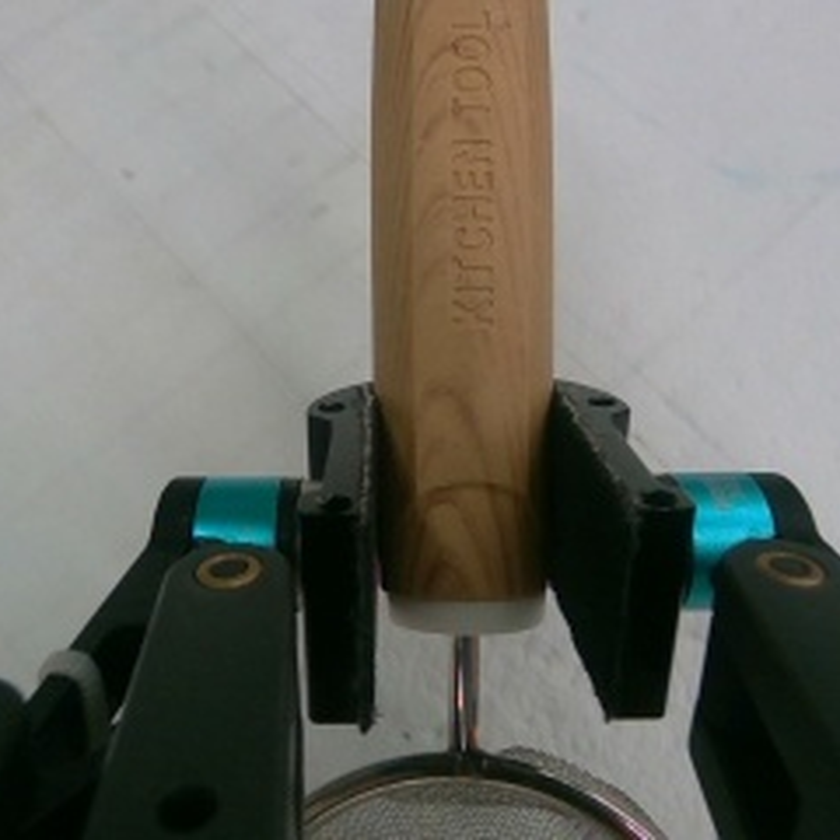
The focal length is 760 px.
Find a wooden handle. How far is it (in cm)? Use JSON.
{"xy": [460, 106], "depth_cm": 9.4}
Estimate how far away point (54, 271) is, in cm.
16.1
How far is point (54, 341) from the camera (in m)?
0.16
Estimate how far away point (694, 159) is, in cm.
17.5
